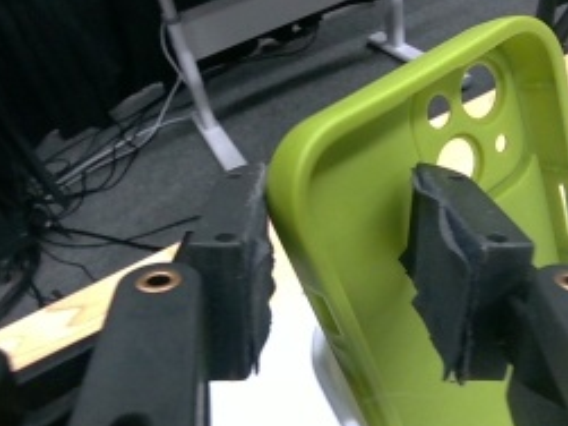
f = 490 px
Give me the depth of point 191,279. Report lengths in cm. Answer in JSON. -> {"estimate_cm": 8}
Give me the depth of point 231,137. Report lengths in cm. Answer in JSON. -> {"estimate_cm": 161}
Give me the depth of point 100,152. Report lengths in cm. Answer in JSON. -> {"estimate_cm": 173}
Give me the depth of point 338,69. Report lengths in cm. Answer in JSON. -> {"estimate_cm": 181}
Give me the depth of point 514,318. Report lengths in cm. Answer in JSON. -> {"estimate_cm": 8}
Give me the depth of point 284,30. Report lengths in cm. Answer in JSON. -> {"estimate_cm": 202}
